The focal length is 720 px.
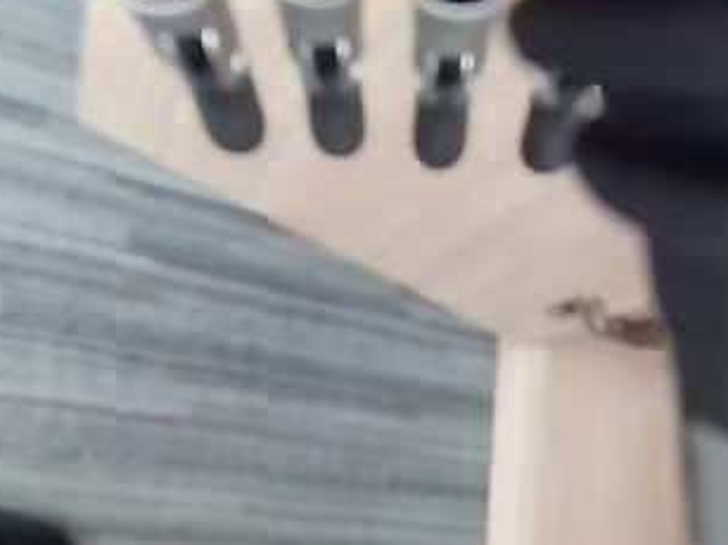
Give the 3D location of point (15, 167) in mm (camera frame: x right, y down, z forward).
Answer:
(-257, -78, 570)

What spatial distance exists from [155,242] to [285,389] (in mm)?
158

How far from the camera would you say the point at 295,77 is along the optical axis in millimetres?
368

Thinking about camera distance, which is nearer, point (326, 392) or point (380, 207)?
point (380, 207)

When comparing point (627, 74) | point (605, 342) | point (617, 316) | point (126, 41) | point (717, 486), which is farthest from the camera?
point (605, 342)

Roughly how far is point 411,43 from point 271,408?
368 millimetres

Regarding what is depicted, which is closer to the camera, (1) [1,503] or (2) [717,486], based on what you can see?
(2) [717,486]

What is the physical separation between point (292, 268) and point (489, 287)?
0.180 metres

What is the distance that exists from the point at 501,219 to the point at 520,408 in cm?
26.0

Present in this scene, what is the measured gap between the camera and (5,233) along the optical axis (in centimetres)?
55.6

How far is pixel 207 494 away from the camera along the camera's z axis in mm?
564

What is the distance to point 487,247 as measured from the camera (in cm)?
48.7

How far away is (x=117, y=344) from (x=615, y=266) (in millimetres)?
372

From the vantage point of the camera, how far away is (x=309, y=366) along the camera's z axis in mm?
619

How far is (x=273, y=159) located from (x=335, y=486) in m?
0.287

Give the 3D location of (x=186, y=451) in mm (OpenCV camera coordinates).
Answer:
(-135, 138, 565)

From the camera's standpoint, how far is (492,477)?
2.159ft

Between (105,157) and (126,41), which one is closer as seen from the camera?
(126,41)

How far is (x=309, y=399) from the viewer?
0.612 m

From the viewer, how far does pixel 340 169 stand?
44.8cm

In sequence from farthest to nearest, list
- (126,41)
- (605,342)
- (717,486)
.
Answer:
(605,342)
(126,41)
(717,486)

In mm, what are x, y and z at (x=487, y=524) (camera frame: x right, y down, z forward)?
(114, 233, 646)

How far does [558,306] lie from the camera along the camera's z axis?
1.793 ft
